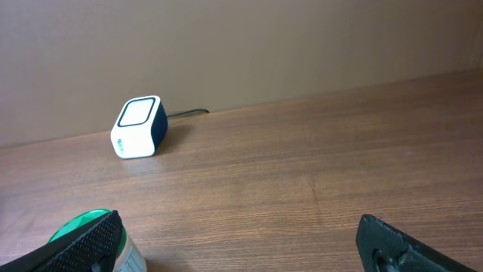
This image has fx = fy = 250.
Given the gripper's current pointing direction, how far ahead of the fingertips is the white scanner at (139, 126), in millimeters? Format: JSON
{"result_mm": 373}
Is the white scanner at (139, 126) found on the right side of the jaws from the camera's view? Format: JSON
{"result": false}
